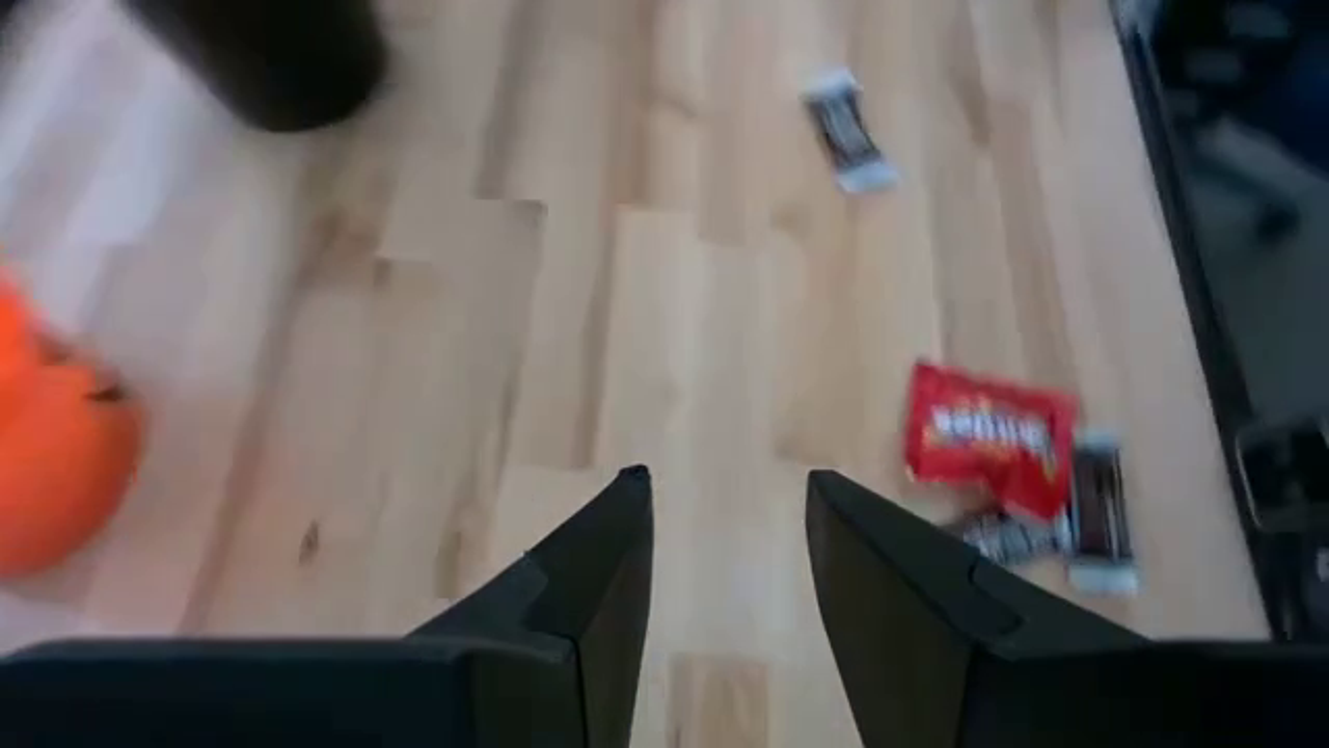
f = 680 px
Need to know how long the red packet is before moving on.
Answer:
80 millimetres
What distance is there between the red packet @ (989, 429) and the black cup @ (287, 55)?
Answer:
406 millimetres
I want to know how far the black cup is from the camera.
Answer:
350 millimetres
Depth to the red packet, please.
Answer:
325 millimetres
